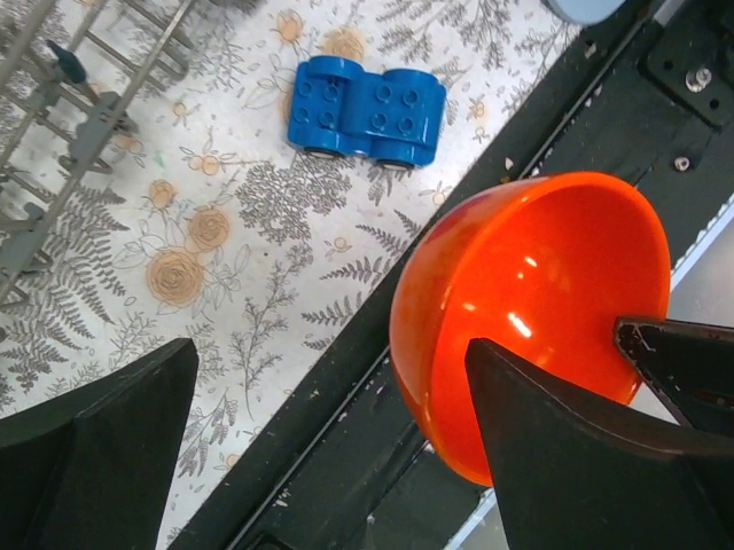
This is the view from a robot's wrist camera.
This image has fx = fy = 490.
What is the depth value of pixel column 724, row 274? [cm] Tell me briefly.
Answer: Roughly 35.3 cm from the viewpoint.
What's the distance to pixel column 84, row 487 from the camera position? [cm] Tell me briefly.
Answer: It's 8.0 cm away.
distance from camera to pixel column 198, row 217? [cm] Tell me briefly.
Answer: Maybe 33.1 cm.
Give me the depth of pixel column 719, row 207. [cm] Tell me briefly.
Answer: Roughly 34.5 cm from the viewpoint.
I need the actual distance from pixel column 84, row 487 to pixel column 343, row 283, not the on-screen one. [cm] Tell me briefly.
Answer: Best guess: 26.4 cm.
